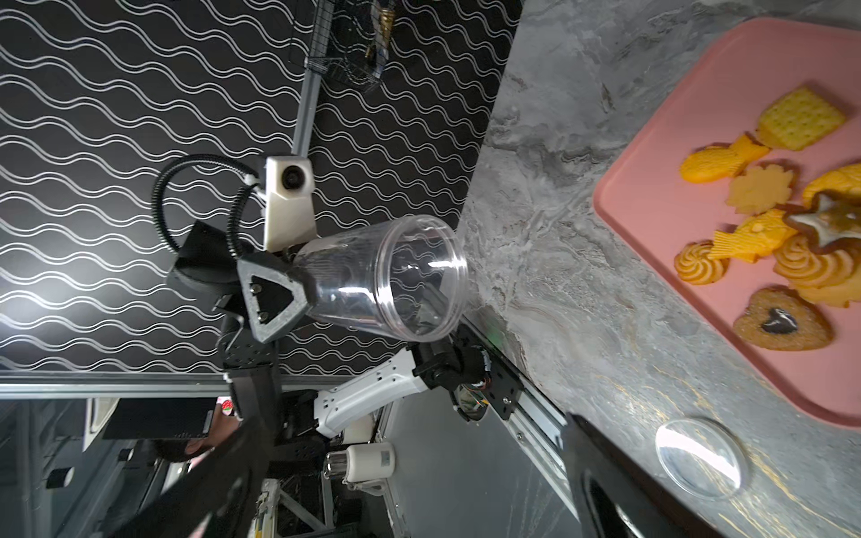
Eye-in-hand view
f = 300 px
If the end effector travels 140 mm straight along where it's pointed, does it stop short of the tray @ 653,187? yep
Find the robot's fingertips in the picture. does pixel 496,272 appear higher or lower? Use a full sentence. In the picture, pixel 496,272 appears higher than the robot's fingertips.
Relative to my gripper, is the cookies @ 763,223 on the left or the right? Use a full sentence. The side of the gripper that the cookies @ 763,223 is on is the right.
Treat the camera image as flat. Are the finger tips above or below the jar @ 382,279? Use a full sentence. In the camera image, the finger tips are below the jar @ 382,279.
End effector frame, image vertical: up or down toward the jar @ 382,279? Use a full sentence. As shown by the wrist cam, the gripper reaches the jar @ 382,279 in aim by moving up.
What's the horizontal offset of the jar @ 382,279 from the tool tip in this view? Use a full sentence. Seen from the wrist camera, the jar @ 382,279 is offset from the fingertips by 19 mm to the left.
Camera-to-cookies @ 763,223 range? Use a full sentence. The cookies @ 763,223 are at a depth of 263 mm.
